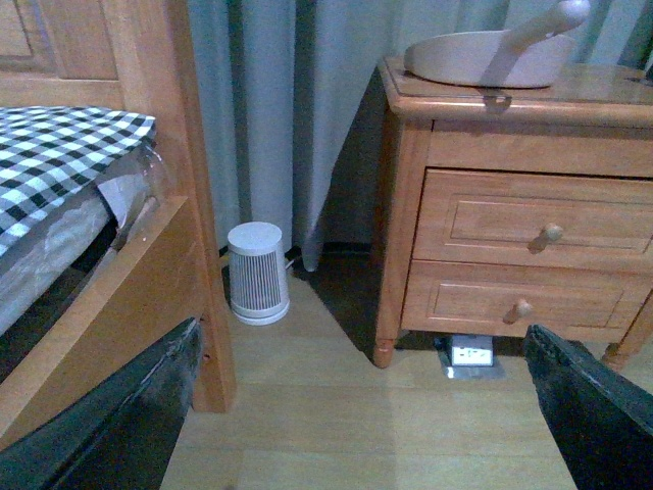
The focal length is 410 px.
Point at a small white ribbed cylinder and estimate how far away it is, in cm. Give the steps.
Location: (255, 272)
Opposite edges: (256, 221), (261, 324)
Size in pixels = sqrt((261 - 256)**2 + (324 - 221)**2) = 103 px
Actual size ~ 22.3 cm
Distance = focal length * actual size / size in pixels = 410 * 22.3 / 103 = 88.8 cm
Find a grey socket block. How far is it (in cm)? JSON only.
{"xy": [470, 355], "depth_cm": 75.9}
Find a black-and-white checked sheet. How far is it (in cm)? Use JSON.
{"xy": [61, 153], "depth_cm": 30.7}
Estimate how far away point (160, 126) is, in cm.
42.5
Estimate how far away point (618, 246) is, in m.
0.597
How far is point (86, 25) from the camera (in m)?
0.391
